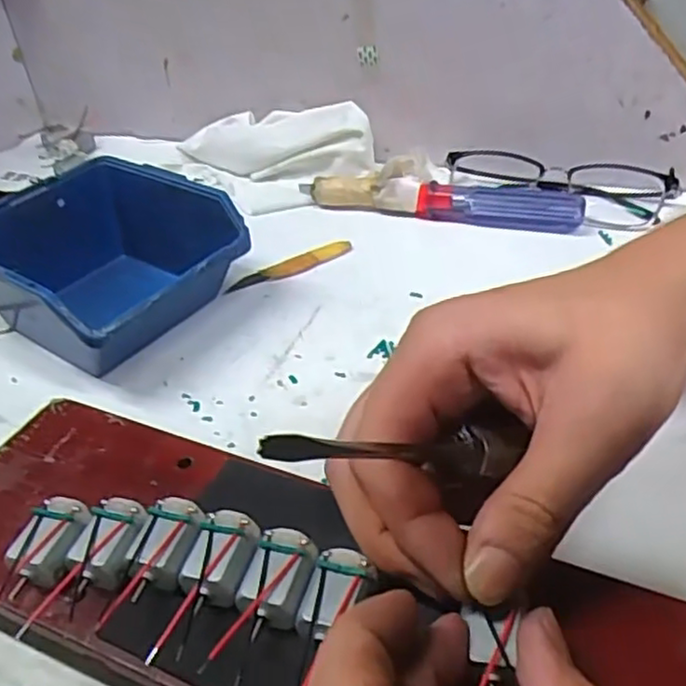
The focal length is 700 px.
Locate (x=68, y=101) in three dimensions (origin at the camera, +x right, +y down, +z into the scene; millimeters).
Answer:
(-234, -207, 594)

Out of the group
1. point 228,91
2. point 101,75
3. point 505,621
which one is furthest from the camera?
point 101,75

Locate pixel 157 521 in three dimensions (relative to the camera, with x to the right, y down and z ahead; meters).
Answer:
(-0.060, 0.057, 0.224)

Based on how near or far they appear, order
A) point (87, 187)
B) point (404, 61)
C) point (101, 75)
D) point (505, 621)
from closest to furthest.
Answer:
point (505, 621) < point (87, 187) < point (404, 61) < point (101, 75)

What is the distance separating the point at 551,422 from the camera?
0.644 feet

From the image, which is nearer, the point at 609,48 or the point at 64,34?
the point at 609,48

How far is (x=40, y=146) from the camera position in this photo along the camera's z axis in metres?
0.581

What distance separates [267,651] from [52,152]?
19.47 inches

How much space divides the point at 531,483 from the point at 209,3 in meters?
0.415

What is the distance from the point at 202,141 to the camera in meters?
0.519

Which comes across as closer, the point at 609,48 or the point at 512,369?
the point at 512,369

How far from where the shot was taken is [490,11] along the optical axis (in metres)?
0.426

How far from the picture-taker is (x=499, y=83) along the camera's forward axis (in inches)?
17.79

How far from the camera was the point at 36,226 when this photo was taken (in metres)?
0.416

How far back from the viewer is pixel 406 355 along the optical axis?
8.27 inches

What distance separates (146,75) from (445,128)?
246mm

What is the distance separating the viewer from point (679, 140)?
42.9 cm

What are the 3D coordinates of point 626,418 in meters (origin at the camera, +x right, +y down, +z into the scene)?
(0.075, 0.020, 0.184)

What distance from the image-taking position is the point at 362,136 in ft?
1.542

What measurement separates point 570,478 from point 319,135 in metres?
0.350

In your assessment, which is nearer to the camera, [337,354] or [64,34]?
[337,354]

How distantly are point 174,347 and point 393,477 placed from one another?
0.657 ft

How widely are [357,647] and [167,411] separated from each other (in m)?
0.195
